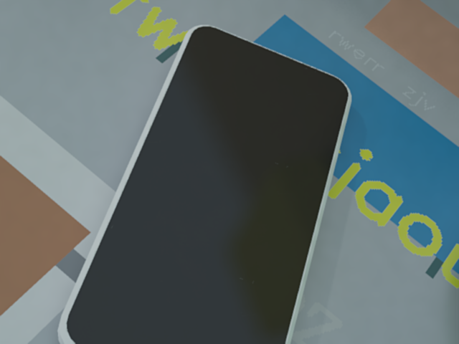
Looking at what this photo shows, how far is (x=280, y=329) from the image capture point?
0.274m

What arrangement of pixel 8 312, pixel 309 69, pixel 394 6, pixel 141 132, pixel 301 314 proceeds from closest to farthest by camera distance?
pixel 8 312 < pixel 301 314 < pixel 141 132 < pixel 309 69 < pixel 394 6

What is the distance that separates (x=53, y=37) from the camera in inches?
12.73

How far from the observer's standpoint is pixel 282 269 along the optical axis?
0.286m

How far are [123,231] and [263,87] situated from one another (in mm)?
89

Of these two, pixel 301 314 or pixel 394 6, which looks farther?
pixel 394 6

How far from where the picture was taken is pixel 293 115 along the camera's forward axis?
1.064 feet

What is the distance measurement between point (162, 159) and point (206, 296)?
0.178 feet

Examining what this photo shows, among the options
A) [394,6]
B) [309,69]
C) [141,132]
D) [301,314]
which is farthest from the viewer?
[394,6]

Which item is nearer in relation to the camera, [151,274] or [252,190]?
[151,274]

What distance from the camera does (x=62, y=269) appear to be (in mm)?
273

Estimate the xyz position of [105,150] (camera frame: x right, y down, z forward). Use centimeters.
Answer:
(-4.5, -0.8, 30.2)

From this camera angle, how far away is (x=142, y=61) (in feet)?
1.079

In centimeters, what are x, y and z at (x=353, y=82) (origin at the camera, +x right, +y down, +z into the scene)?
(5.3, -3.8, 35.4)

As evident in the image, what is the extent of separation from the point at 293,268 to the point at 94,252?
6.9 centimetres

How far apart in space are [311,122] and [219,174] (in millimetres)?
48

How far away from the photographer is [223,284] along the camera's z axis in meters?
0.277

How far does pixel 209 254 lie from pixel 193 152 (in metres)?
0.042

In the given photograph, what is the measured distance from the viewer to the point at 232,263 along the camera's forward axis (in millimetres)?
282

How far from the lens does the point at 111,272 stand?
268 millimetres

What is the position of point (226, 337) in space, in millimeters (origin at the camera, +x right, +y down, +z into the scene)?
(-1, 54, 267)
